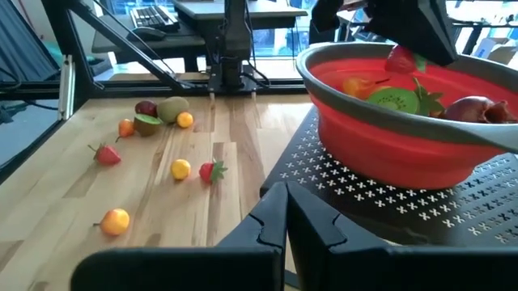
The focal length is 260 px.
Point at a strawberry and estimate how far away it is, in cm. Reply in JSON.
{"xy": [107, 157], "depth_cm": 43.4}
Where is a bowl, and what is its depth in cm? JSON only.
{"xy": [416, 152], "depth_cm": 17.0}
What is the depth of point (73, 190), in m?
0.391
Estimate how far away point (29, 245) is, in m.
0.313
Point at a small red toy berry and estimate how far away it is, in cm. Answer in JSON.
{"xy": [405, 61], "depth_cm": 26.6}
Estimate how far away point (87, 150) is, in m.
0.475
